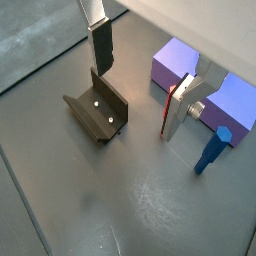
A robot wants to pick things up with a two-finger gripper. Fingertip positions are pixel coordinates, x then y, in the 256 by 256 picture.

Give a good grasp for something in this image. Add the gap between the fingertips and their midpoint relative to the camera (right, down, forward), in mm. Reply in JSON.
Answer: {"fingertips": [[203, 135], [226, 159]], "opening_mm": 44, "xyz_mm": [145, 24, 252]}

